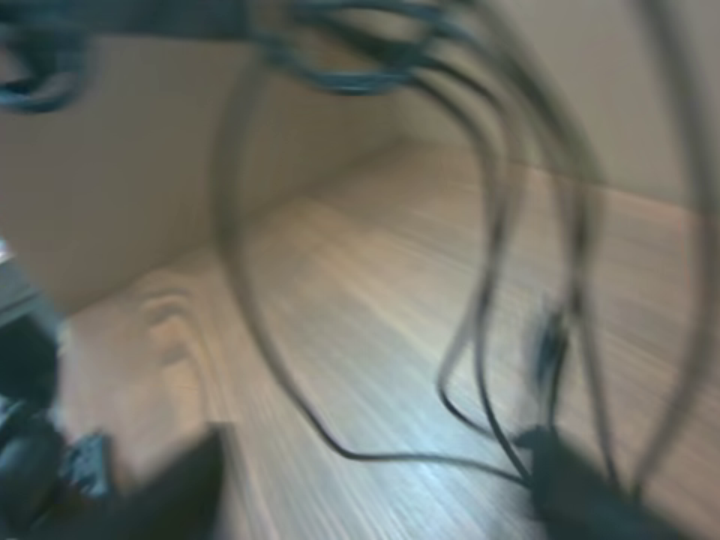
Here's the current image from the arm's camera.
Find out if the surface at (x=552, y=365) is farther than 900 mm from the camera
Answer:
No
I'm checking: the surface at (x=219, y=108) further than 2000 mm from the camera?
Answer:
No
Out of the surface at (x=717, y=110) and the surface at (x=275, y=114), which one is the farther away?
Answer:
The surface at (x=275, y=114)
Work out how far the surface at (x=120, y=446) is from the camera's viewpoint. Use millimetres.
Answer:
597 mm
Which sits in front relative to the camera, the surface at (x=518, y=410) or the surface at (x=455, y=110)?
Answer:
The surface at (x=518, y=410)
